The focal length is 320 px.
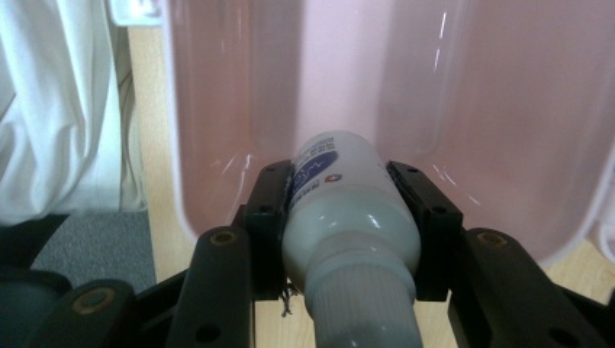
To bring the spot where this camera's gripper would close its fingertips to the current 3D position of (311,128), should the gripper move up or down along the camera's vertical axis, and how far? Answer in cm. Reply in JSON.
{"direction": "up", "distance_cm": 4.0}

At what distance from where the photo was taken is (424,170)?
247 millimetres

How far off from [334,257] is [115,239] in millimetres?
1098

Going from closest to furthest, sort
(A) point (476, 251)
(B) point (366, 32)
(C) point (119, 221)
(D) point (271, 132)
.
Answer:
(A) point (476, 251)
(B) point (366, 32)
(D) point (271, 132)
(C) point (119, 221)

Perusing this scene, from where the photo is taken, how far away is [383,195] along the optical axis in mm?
75

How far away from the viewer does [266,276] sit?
79 mm

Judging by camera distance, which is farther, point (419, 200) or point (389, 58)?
point (389, 58)

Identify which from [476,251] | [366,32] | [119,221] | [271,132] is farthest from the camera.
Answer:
[119,221]

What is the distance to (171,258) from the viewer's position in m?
0.273

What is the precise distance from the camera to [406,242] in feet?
0.236

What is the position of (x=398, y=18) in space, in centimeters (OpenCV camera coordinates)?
(6.0, -10.3, 20.8)

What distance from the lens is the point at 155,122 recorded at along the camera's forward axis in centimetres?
23.1

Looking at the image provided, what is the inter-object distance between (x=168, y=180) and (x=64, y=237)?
980 mm

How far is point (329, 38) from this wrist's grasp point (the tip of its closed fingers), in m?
0.139

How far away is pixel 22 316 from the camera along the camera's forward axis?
0.272 metres

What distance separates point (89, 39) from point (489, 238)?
0.277 metres

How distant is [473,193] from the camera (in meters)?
0.241

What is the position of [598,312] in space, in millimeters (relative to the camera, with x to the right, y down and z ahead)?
(57, 27, 61)

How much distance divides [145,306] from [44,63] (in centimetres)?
24.2

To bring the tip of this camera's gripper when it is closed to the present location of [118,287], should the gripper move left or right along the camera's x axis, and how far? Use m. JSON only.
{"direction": "left", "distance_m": 0.044}

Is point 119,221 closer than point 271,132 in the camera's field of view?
No

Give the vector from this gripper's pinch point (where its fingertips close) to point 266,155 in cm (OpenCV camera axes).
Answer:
(-4.0, -2.0, 12.8)

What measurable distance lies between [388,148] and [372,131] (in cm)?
1.9

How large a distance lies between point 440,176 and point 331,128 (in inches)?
3.73

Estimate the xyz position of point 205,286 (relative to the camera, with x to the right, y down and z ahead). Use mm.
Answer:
(-19, 21, 57)

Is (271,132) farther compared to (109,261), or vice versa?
(109,261)

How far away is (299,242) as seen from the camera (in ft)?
0.240
